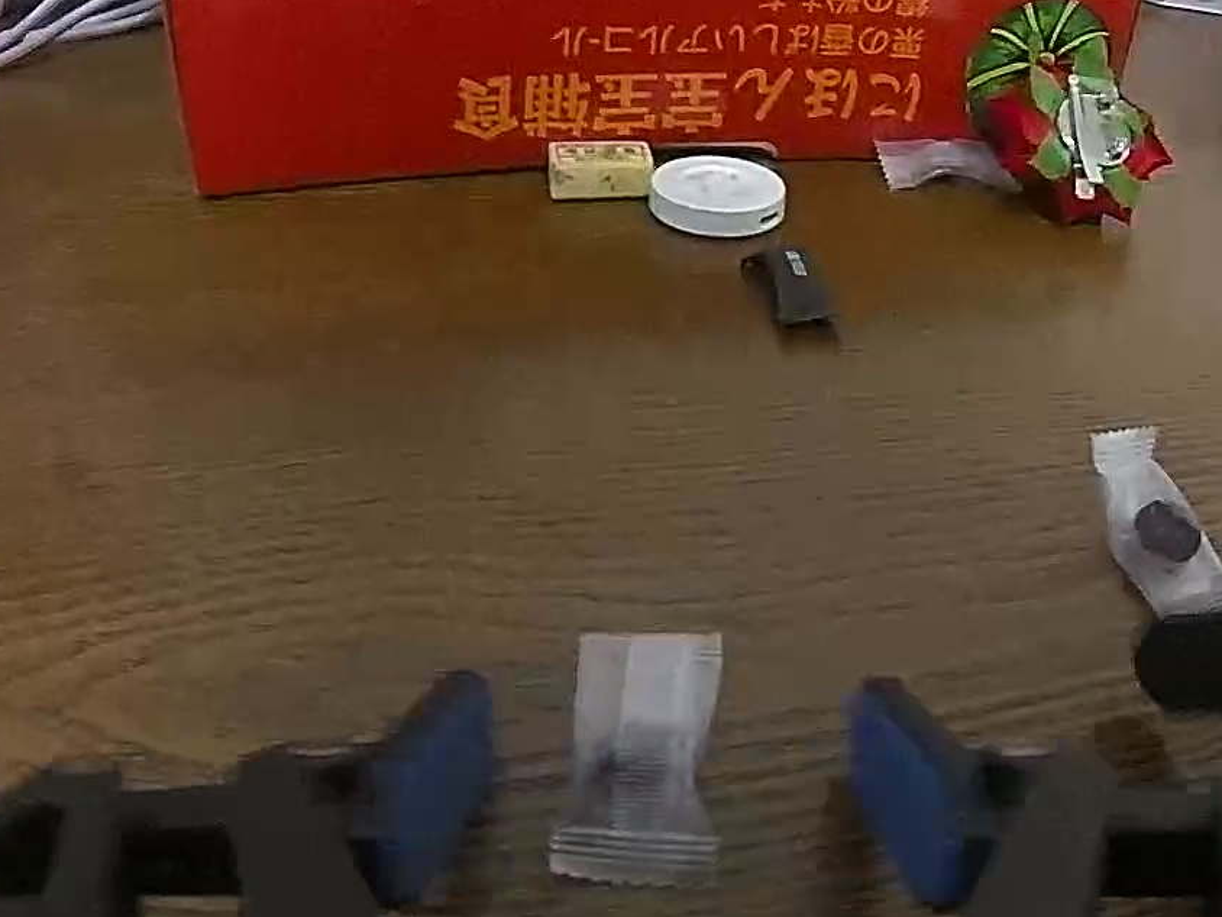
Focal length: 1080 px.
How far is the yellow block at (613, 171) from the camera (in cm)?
32.2
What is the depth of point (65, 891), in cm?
6.9
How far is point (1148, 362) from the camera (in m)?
0.270
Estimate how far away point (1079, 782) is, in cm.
9.1
